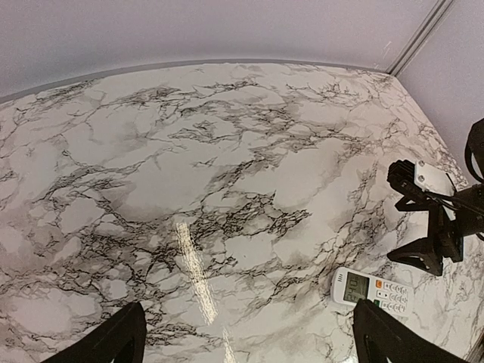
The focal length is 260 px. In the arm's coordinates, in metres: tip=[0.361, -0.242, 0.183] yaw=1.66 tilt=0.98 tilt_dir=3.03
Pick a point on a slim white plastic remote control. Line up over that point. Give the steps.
Slim white plastic remote control: pixel (352, 285)
Where the gripper would land: (203, 321)
Gap right in the image ≈ 0.175 m
Gap up in the image ≈ 0.035 m
Image right, in the arm's axes = (cos(yaw), sin(yaw)) = (cos(1.66), sin(1.66)) = (-0.089, 0.996)
Image up, in the arm's axes = (-sin(yaw), cos(yaw)) = (-0.996, -0.089)
Move = gap right * image right + gap up * image up = 0.175 * (-0.089, 0.996) + 0.035 * (-0.996, -0.089) = (-0.050, 0.171) m
New position = tip + move = (0.361, -0.242) + (-0.050, 0.171) = (0.311, -0.071) m
Distance to move = sqrt((-0.050)^2 + 0.171^2) = 0.178 m
Lined up before moving (within 0.02 m)? 0.178 >= 0.02, so no
